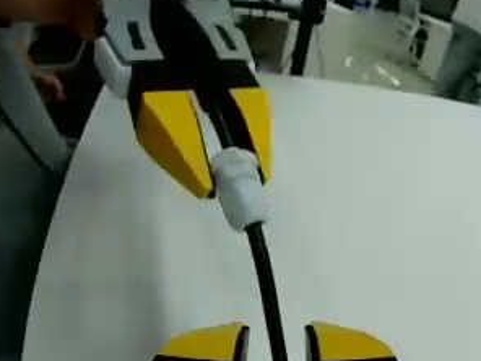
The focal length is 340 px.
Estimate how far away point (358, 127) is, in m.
0.547
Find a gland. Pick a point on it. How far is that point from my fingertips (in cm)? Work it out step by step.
Where the fingertips would meet: at (272, 314), depth ≈ 12.5 cm
Gland: at (236, 184), depth ≈ 13.3 cm
Ahead = object depth − fingertip depth = 13.3 − 12.5 = 0.8 cm
Right of the fingertips ≈ -1.4 cm
Down from the fingertips ≈ -5.1 cm
Distance = √(ahead² + right² + down²) = √(0.8² + (-1.4)² + (-5.1)²) = 5.3 cm
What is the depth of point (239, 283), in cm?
26.1
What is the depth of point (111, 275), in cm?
23.9
